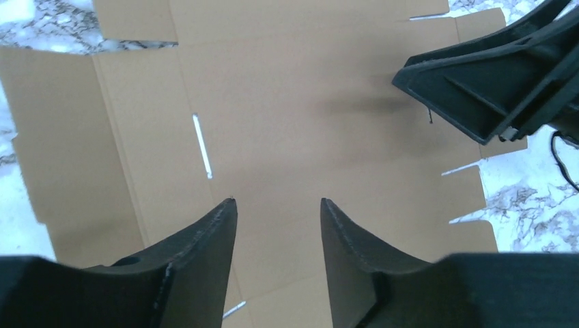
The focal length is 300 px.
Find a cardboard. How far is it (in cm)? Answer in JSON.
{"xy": [280, 70], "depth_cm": 28.8}
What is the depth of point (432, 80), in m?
0.216
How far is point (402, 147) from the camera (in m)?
0.332
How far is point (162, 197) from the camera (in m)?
0.254
